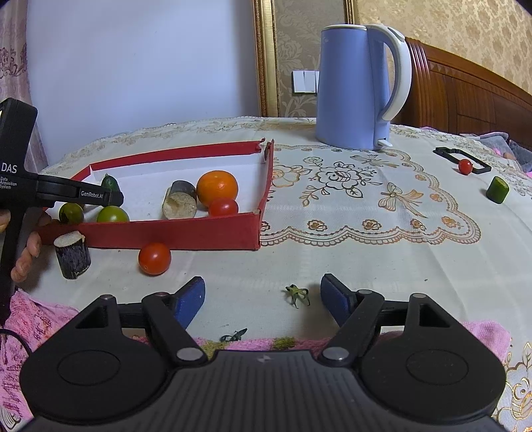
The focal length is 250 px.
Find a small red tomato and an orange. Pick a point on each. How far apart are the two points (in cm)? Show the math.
Small red tomato: at (154, 257), depth ≈ 17.3 cm
Orange: at (216, 183), depth ≈ 23.8 cm
Difference in the image plane ≈ 7.4 cm
Depth difference = 23.8 − 17.3 = 6.5 cm
Straight-line distance = √(difference in the image plane² + depth difference²) = √(7.4² + 6.5²) = 9.8 cm
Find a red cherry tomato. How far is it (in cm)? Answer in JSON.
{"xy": [464, 165], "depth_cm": 30.3}
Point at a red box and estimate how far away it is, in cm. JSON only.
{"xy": [141, 173], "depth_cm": 35.3}
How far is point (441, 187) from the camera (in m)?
0.271
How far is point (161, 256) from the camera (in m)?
0.176
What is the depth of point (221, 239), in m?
0.191
